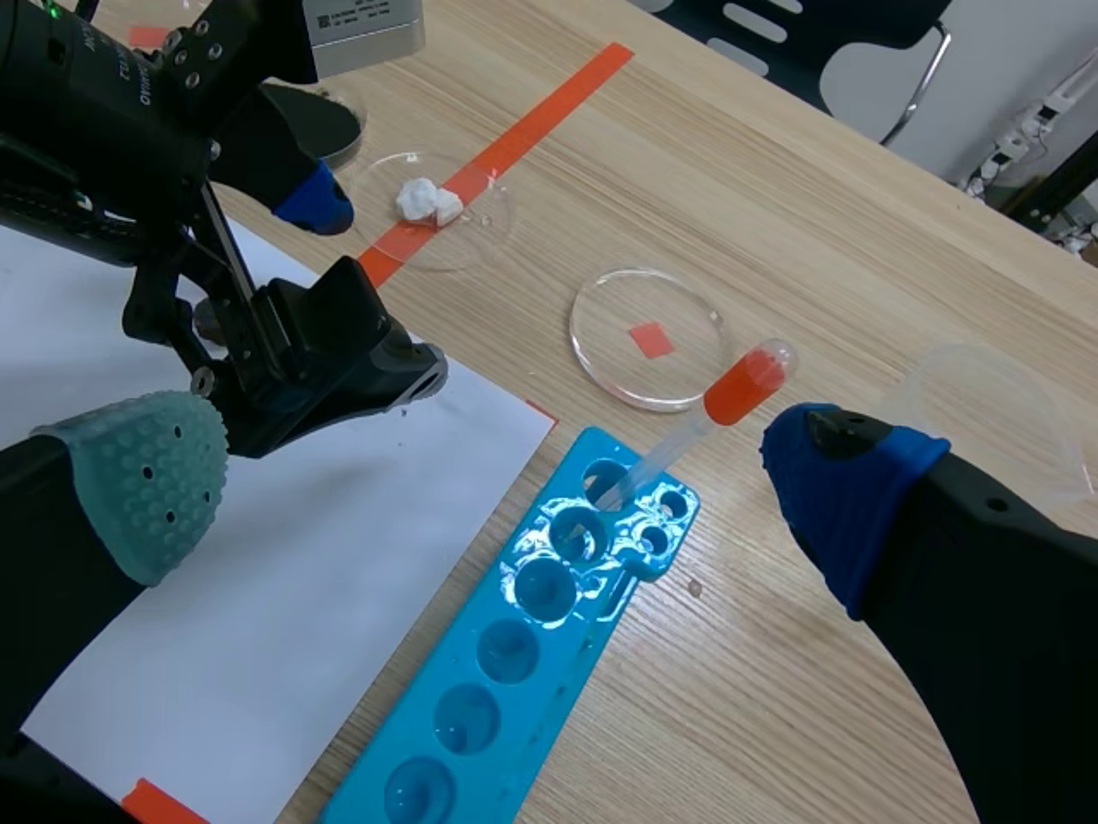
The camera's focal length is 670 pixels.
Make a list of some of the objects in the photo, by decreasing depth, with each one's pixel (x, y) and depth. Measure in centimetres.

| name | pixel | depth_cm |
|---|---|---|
| clear petri dish | [995, 412] | 41.3 |
| clear petri dish | [371, 184] | 38.0 |
| clear petri dish | [645, 337] | 37.2 |
| white cotton ball | [448, 206] | 37.1 |
| white cotton ball | [416, 199] | 36.6 |
| white paper sheet | [223, 684] | 24.2 |
| blue test tube rack | [472, 733] | 20.5 |

